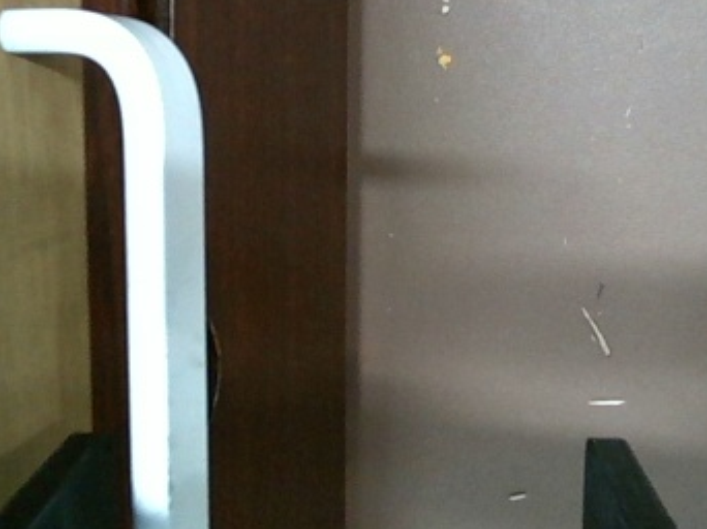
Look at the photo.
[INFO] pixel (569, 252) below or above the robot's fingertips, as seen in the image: Above.
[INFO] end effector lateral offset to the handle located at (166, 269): Left: 2.7 cm.
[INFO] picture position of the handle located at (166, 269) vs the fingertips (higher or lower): Higher.
